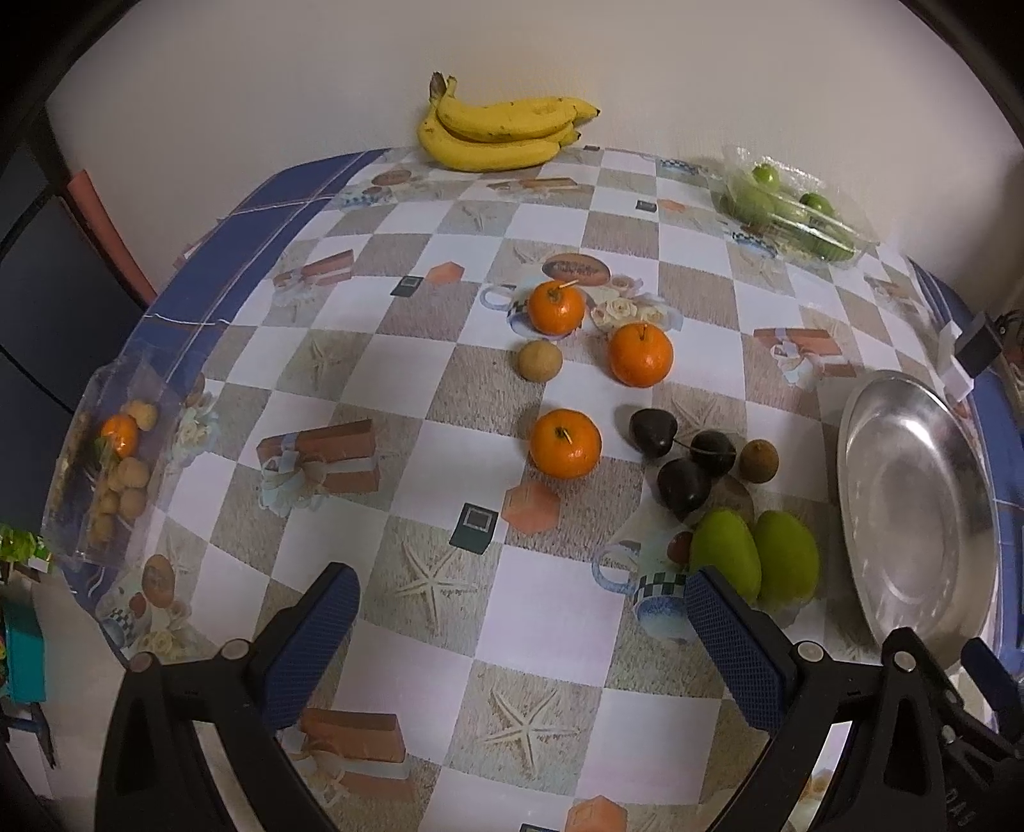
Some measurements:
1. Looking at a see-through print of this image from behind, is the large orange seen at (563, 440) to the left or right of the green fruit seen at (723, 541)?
Right
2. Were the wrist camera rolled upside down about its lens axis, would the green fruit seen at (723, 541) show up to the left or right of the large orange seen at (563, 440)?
Left
